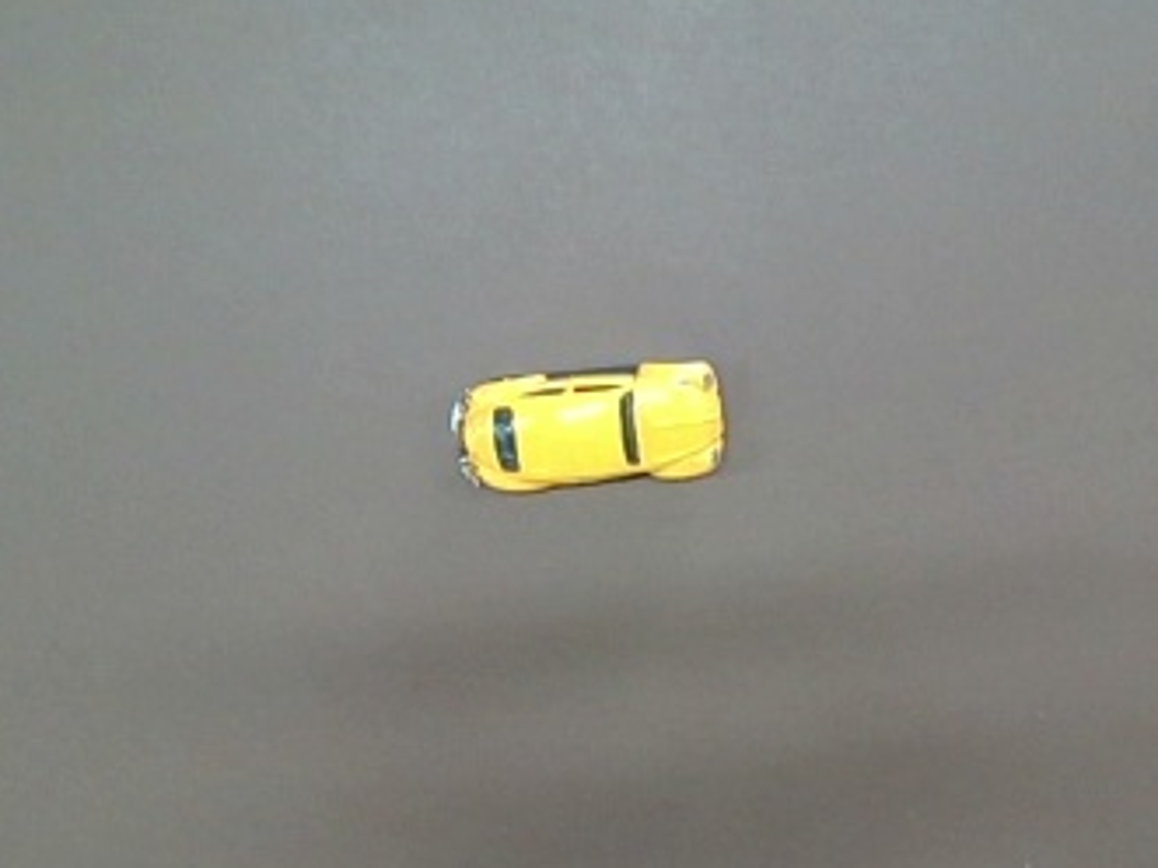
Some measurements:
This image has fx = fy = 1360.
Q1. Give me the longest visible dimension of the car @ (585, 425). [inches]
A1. Approx. 4.2 inches.

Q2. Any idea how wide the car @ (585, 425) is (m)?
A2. Approx. 0.045 metres.

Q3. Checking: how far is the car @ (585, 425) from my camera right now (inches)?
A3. Approx. 21.4 inches.

